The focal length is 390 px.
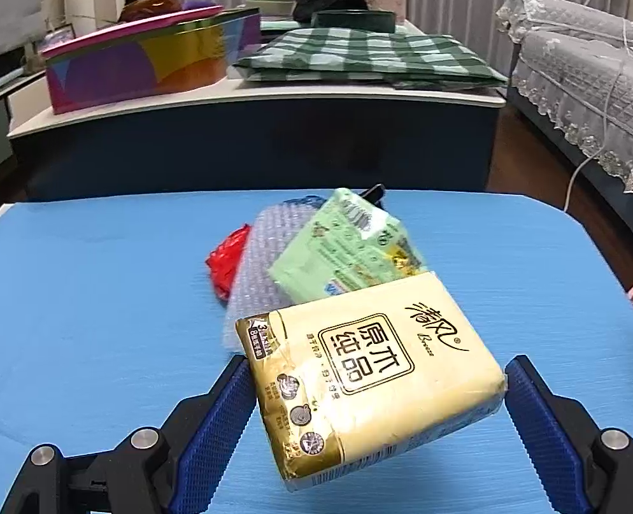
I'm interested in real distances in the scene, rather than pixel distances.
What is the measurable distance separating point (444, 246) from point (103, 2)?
2.05 metres

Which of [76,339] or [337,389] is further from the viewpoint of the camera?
[76,339]

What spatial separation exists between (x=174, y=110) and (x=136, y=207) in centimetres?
10.9

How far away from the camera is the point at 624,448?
0.06 metres

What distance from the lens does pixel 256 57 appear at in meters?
0.34

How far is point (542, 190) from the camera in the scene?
3.227 feet

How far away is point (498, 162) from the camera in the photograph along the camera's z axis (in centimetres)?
112.6

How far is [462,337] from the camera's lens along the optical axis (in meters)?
0.11

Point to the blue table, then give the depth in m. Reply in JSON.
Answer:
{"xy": [64, 314], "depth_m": 0.272}

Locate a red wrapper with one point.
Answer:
(227, 266)

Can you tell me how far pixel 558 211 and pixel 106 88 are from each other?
515 mm

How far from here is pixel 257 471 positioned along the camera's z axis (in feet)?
0.58

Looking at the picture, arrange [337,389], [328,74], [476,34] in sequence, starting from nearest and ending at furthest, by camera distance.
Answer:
[337,389]
[328,74]
[476,34]

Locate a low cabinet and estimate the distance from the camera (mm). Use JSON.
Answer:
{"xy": [255, 123], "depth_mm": 352}

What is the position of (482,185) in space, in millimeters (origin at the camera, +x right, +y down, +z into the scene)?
(167, -75, 370)

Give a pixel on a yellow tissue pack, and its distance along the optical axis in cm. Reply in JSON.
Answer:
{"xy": [370, 371], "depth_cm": 10.7}

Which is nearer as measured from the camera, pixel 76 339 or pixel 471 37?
pixel 76 339

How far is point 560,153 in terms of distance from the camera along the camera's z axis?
3.920 ft

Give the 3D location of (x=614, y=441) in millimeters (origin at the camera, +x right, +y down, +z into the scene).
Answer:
(61, 40, 58)

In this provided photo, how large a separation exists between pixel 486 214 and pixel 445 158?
6.7cm

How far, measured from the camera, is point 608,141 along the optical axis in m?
0.78
